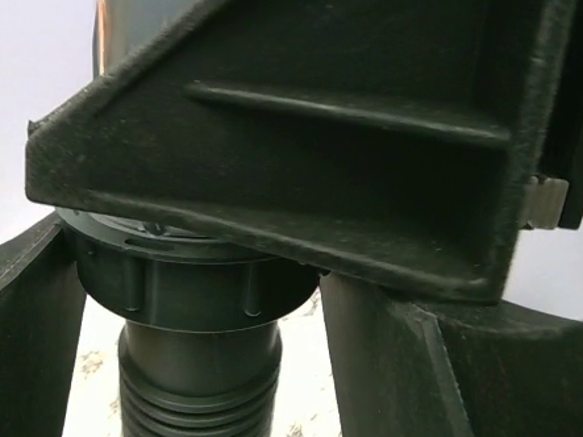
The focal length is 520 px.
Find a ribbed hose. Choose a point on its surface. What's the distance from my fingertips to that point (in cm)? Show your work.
Where the fingertips would meet: pixel (205, 212), depth ≈ 14.9 cm
Ribbed hose: pixel (199, 391), depth ≈ 12.2 cm
Forward = object depth − fingertip depth = 12.2 − 14.9 = -2.7 cm
Right of the fingertips ≈ 0.0 cm
Down from the fingertips ≈ 3.9 cm
Straight-line distance = √(forward² + right² + down²) = √((-2.7)² + 0.0² + 3.9²) = 4.7 cm
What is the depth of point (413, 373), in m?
0.070
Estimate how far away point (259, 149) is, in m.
0.083
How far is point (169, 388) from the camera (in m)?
0.123
